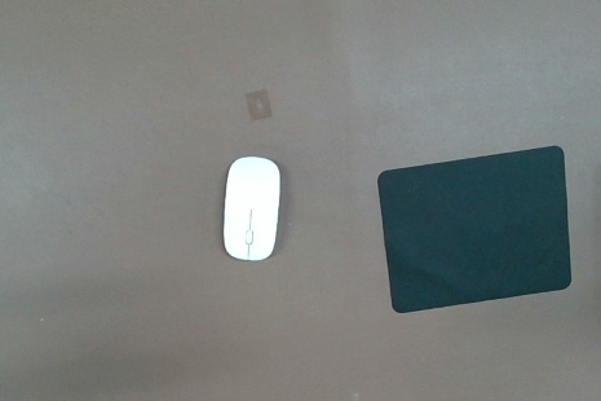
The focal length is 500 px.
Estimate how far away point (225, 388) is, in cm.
59.3
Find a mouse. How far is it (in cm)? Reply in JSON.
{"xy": [252, 188], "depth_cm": 54.4}
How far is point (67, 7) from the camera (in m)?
0.53
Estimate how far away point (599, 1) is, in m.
0.52
